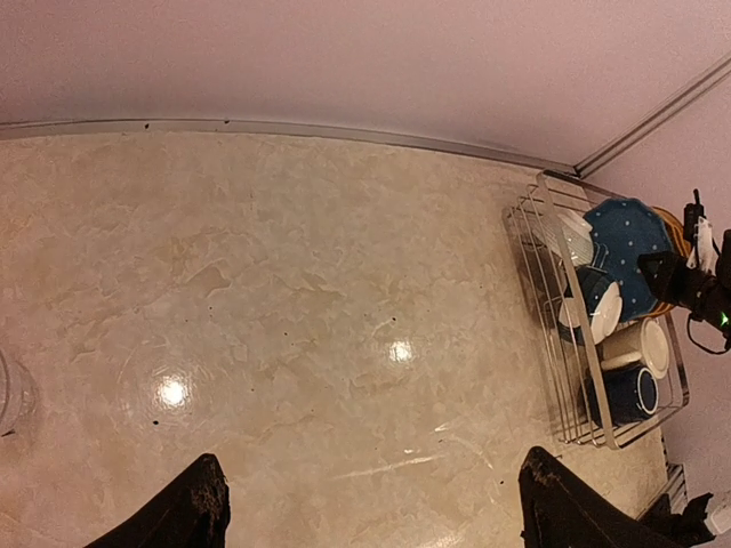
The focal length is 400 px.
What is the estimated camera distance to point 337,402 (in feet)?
1.29

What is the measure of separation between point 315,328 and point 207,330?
0.11 metres

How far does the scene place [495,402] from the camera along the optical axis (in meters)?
0.48

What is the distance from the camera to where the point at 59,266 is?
0.32m

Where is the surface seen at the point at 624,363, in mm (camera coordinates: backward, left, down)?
(-504, -380, 131)

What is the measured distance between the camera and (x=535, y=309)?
0.57m

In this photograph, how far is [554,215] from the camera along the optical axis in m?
0.51

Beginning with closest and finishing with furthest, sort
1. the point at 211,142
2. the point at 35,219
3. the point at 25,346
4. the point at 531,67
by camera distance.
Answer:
1. the point at 25,346
2. the point at 35,219
3. the point at 211,142
4. the point at 531,67

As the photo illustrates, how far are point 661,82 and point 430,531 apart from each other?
833mm

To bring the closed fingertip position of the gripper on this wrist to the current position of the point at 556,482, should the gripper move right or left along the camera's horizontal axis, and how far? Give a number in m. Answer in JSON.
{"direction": "right", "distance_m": 0.040}

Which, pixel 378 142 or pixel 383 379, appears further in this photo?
pixel 378 142

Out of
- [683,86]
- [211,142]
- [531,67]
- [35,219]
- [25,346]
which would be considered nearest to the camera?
[25,346]

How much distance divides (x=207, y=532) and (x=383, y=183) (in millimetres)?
492

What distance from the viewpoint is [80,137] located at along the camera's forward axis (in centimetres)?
36.6

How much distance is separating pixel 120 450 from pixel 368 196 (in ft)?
1.32

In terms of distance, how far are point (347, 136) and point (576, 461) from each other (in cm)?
58.4

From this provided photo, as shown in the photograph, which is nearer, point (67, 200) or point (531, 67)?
point (67, 200)

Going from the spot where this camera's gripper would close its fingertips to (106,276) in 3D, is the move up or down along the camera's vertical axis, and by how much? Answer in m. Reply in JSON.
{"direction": "up", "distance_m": 0.049}

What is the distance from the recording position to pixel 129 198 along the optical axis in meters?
0.37

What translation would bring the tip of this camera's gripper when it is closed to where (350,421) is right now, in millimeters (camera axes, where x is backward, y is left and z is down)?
(-296, 18, 98)

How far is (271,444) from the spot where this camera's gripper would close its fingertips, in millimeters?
291

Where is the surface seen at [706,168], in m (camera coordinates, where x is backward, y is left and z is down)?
(-0.595, -0.689, -0.216)

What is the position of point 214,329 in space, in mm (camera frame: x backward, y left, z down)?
(-367, 147, 52)

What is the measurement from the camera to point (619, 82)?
556 millimetres

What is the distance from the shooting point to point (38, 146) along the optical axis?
338 mm

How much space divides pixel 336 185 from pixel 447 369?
262 millimetres

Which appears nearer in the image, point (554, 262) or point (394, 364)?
point (394, 364)
